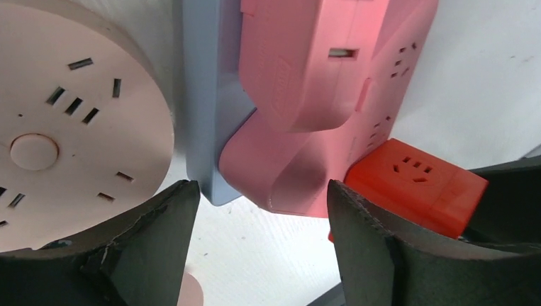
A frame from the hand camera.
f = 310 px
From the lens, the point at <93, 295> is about 6.1 centimeters away.
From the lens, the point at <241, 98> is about 12.4 centimeters away.
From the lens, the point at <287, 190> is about 13.1 centimeters away.
